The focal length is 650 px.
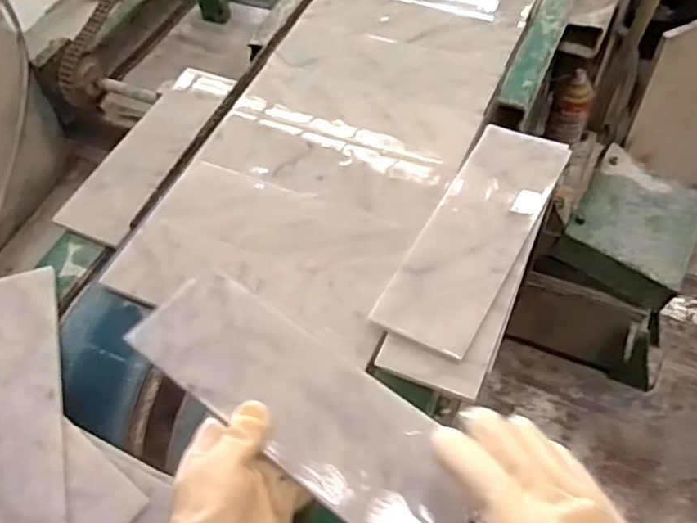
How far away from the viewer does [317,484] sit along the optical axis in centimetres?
44.8

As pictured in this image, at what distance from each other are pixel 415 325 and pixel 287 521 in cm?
23.3

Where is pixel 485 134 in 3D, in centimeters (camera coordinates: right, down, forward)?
(16.0, -14.6, 78.4)

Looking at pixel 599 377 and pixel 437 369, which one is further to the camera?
pixel 599 377

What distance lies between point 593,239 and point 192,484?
3.114ft

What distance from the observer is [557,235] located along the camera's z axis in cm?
117.3

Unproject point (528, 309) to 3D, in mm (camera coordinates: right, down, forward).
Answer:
(349, 99, 1268)

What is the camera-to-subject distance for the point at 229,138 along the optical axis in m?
0.816

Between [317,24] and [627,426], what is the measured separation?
1.016 meters

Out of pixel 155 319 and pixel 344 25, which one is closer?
pixel 155 319

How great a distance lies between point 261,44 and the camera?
3.051 feet

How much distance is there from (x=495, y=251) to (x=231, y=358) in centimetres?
30.2

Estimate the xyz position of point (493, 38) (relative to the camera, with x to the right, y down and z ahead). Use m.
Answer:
(0.194, -0.296, 0.910)

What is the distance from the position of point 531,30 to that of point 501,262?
1.382 feet

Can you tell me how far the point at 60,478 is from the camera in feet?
1.835

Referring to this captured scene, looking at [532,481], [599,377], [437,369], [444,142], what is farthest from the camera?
[599,377]

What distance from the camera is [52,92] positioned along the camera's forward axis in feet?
5.344

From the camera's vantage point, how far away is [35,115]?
5.324ft

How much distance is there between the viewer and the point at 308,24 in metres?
0.950

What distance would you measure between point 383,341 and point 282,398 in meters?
0.164

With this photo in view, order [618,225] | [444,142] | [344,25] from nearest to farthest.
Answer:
[444,142], [344,25], [618,225]

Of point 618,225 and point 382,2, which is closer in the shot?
point 382,2

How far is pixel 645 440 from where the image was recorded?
4.372ft
